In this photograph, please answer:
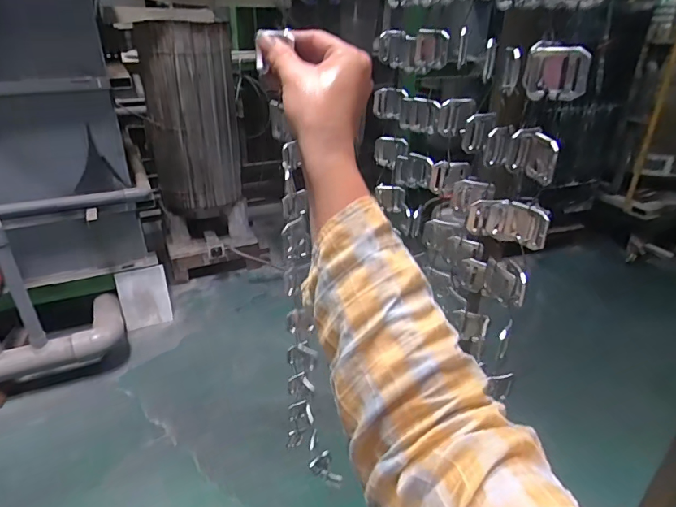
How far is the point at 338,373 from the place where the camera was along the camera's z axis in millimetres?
309

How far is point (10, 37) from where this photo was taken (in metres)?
1.59

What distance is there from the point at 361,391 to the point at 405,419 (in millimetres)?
34

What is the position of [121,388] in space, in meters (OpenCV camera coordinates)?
(-0.896, 0.560, 1.894)

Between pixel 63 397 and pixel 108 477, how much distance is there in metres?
0.48

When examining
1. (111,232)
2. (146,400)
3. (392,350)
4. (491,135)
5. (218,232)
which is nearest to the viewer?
(392,350)

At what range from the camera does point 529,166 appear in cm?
33.2

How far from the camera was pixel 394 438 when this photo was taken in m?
0.29

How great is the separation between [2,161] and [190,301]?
111.3 cm

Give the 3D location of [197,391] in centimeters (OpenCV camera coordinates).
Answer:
(-57.2, 56.3, 187.0)

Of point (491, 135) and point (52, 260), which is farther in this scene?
point (52, 260)

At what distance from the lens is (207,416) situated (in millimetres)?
1756

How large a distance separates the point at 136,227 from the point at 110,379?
679 millimetres

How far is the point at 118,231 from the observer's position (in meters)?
2.07

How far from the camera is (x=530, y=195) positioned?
2548mm

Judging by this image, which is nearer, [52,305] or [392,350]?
[392,350]

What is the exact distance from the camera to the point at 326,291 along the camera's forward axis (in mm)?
322

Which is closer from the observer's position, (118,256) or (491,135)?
(491,135)

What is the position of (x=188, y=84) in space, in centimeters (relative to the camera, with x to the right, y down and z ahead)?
(-72.0, -81.4, 220.3)

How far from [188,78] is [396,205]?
1996 mm

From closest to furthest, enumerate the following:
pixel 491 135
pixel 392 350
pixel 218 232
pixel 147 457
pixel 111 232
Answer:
pixel 392 350 < pixel 491 135 < pixel 147 457 < pixel 111 232 < pixel 218 232

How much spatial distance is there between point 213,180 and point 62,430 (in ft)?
4.45

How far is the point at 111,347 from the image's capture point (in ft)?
6.68
